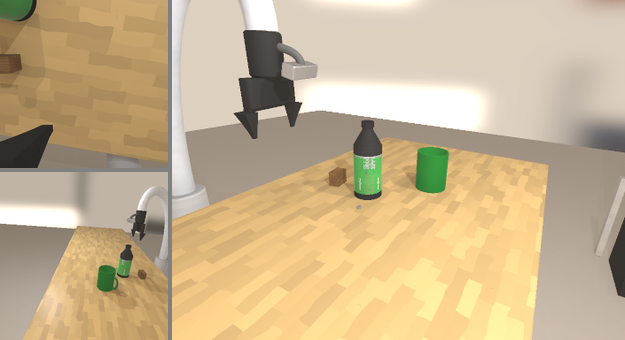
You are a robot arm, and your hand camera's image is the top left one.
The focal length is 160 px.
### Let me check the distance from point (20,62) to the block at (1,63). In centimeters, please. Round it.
4 centimeters

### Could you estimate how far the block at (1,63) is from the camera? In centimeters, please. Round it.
27 centimeters

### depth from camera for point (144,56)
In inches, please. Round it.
11 inches

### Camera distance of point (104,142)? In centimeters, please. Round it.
33 centimeters

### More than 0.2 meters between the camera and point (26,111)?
yes

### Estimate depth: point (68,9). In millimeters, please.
267 millimeters

